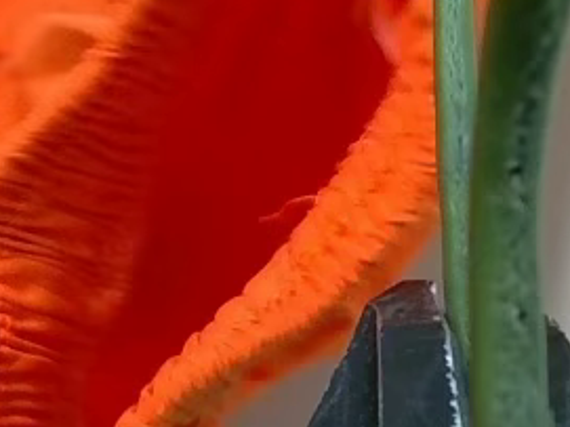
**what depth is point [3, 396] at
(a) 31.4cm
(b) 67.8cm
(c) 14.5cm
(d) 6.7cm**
(c) 14.5cm

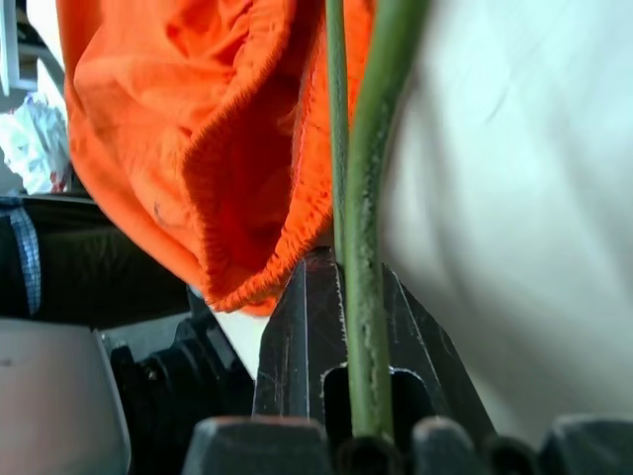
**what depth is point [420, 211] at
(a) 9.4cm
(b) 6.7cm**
(a) 9.4cm

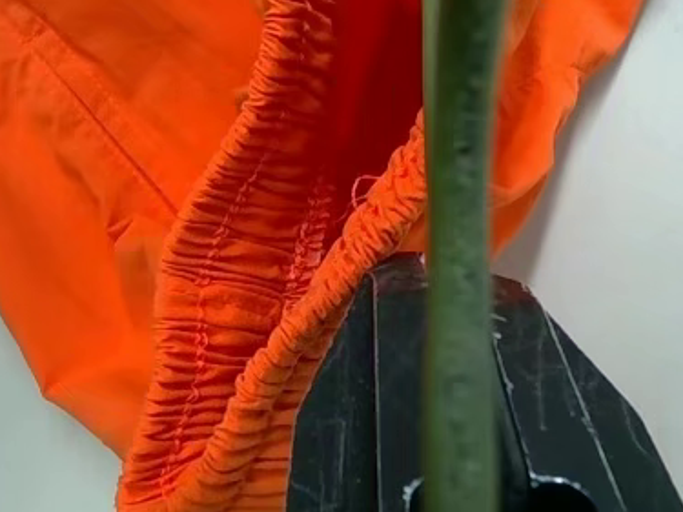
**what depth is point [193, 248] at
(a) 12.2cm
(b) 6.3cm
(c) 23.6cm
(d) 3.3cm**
(a) 12.2cm

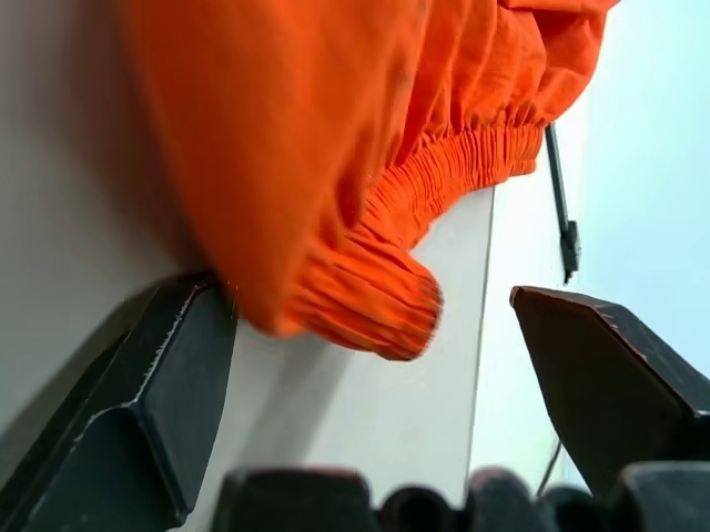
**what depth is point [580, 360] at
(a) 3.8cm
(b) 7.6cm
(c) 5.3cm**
(b) 7.6cm

